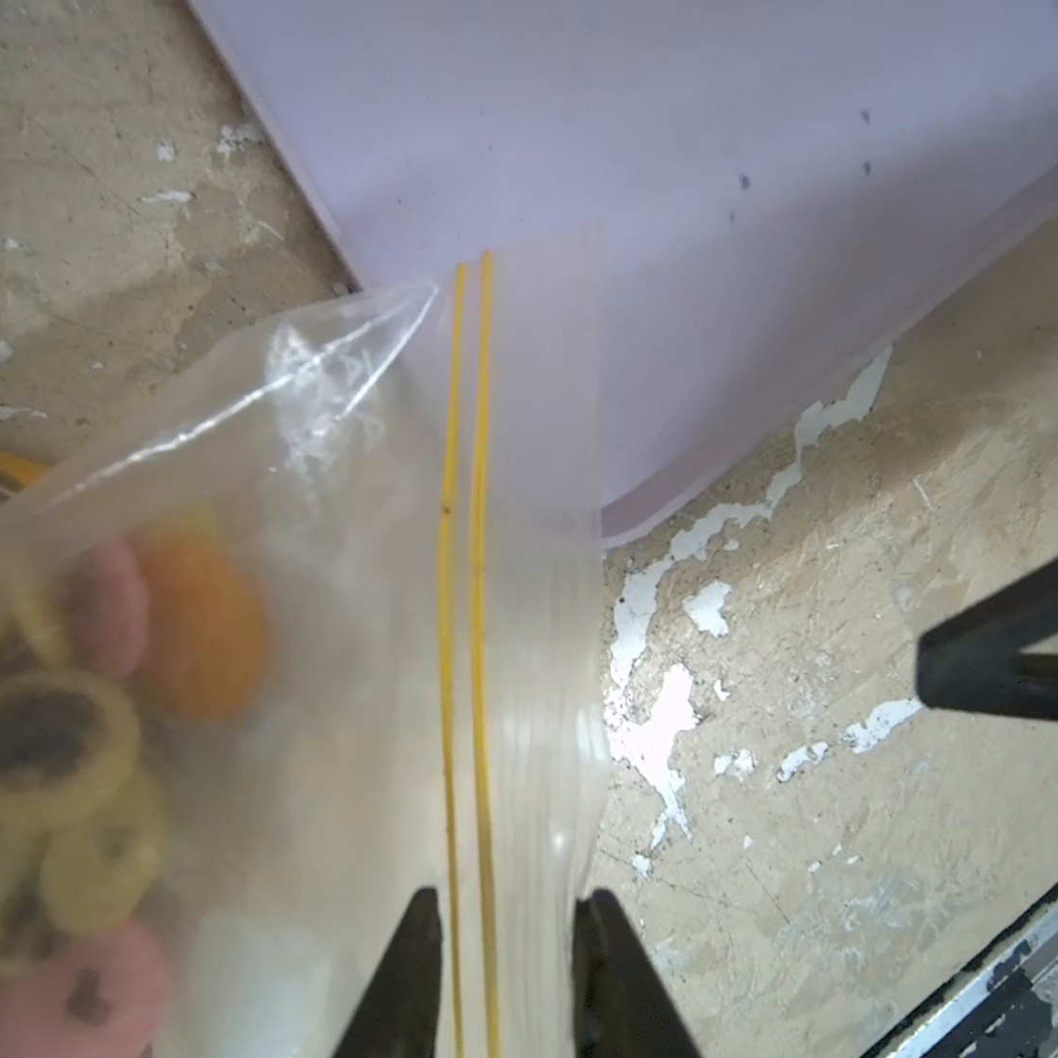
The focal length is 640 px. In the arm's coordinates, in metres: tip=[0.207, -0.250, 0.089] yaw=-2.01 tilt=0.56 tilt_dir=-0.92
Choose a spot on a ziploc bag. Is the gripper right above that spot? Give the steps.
Ziploc bag: at (239, 706)
Spot straight below the gripper: (428, 776)
Error right in the image ≈ -0.046 m
Error up in the image ≈ 0.020 m
Image right, in the arm's axes = (cos(yaw), sin(yaw)) = (cos(-2.01), sin(-2.01)) = (-0.425, -0.905)
Image up, in the arm's axes = (-sin(yaw), cos(yaw)) = (0.905, -0.425)
Move = error right * image right + error up * image up = -0.046 * (-0.425, -0.905) + 0.020 * (0.905, -0.425) = (0.038, 0.033) m
New position = tip + move = (0.207, -0.250) + (0.038, 0.033) = (0.245, -0.217) m
Length of the move = sqrt(0.038^2 + 0.033^2) = 0.050 m
Lined up (within 0.02 m)? 0.050 >= 0.02, so no
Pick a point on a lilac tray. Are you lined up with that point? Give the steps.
Lilac tray: at (812, 157)
Spot straight below the gripper: (428, 776)
Error right in the image ≈ 0.115 m
Error up in the image ≈ 0.169 m
Image right, in the arm's axes = (cos(yaw), sin(yaw)) = (cos(-2.01), sin(-2.01)) = (-0.425, -0.905)
Image up, in the arm's axes = (-sin(yaw), cos(yaw)) = (0.905, -0.425)
Move = error right * image right + error up * image up = 0.115 * (-0.425, -0.905) + 0.169 * (0.905, -0.425) = (0.104, -0.176) m
New position = tip + move = (0.207, -0.250) + (0.104, -0.176) = (0.311, -0.426) m
Length of the move = sqrt(0.104^2 + (-0.176)^2) = 0.204 m
Lined up (within 0.02 m)? 0.204 >= 0.02, so no
